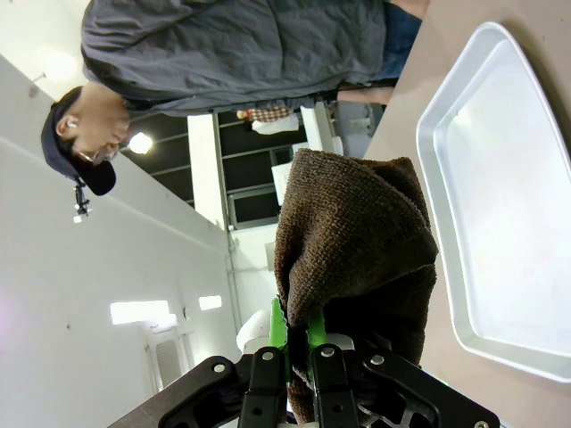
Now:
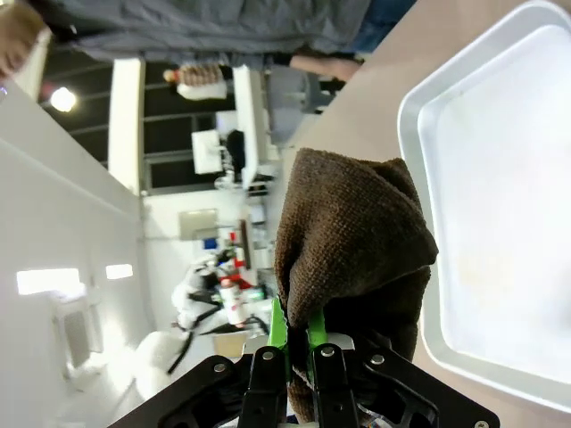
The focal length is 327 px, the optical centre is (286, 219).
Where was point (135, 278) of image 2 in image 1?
[226, 309]
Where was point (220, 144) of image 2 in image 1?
hidden
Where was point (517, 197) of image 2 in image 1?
[506, 194]
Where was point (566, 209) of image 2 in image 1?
[538, 197]
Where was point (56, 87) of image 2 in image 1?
[133, 133]
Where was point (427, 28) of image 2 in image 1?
[427, 59]
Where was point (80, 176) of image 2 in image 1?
[167, 215]
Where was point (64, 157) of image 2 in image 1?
[150, 198]
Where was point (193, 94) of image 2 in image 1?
[266, 129]
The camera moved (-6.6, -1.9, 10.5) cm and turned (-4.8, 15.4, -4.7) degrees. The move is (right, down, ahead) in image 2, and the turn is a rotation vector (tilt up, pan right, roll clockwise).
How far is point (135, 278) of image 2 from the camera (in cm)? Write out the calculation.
Match in image 1: (226, 309)
Lens distortion: too large to triangulate
Estimated depth ≈ 479.3 cm
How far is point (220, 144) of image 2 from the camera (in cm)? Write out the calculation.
Match in image 1: hidden, so can't triangulate
Estimated depth ≈ 524.5 cm
